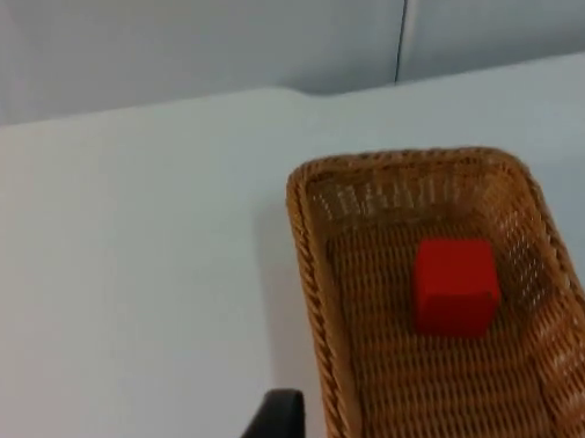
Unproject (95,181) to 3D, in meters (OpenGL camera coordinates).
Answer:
(-0.168, 0.032, -0.620)

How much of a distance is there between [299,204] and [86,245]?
0.182m

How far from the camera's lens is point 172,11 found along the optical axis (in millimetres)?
624

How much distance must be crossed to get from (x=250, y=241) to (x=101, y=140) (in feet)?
0.600

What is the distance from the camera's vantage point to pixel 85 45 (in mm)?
627

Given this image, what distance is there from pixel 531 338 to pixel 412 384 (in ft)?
0.303

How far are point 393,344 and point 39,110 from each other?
39.1 cm

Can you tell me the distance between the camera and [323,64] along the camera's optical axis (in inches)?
27.82

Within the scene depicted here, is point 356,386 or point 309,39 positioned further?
point 309,39

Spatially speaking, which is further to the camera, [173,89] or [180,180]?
[173,89]

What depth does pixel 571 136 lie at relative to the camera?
0.665 m

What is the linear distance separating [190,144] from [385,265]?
8.79 inches

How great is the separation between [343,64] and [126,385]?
38.6cm

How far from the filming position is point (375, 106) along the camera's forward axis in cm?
69.2

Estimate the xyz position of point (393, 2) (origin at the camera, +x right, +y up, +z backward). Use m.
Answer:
(0.095, 0.203, -0.676)

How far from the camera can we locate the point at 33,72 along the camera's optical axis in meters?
0.634

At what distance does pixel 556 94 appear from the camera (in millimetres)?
706

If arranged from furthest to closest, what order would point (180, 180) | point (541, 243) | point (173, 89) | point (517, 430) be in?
point (173, 89), point (180, 180), point (541, 243), point (517, 430)

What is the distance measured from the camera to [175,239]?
577 millimetres

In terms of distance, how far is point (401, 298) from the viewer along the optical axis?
52.0cm

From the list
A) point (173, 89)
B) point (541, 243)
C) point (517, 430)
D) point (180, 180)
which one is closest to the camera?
point (517, 430)

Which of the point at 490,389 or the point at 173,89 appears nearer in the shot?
the point at 490,389

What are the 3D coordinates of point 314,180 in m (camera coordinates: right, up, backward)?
(0.017, 0.029, -0.533)
